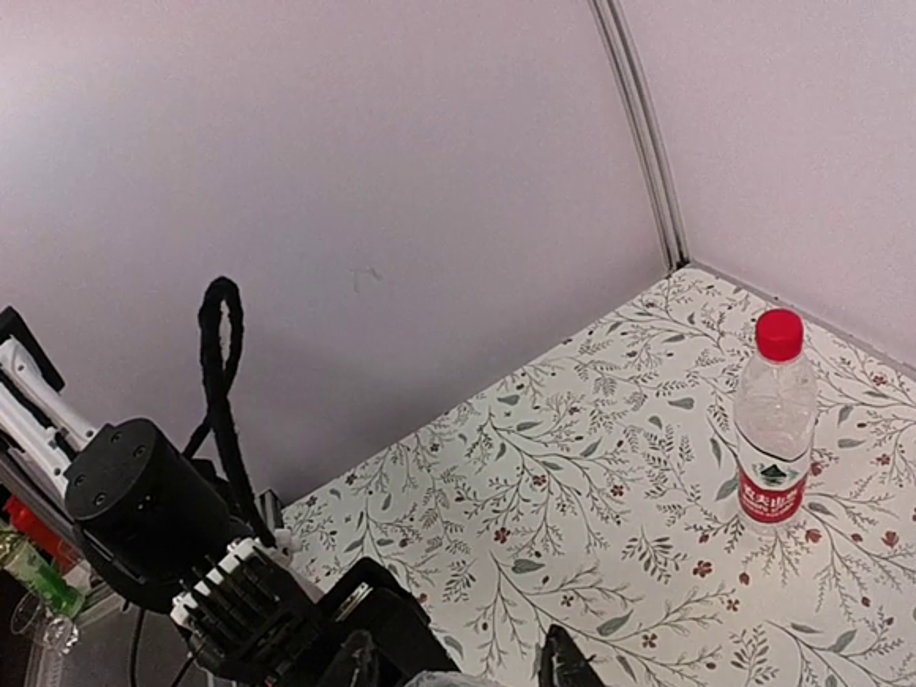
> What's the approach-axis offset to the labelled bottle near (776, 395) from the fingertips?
21.1 centimetres more.
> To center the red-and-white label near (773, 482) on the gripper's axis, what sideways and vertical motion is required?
Move 23.9 centimetres to the right and 13.1 centimetres down.
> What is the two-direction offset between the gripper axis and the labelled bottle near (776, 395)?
To center the labelled bottle near (776, 395) on the tool axis, the gripper moves 21.2 centimetres to the right and 5.5 centimetres down.
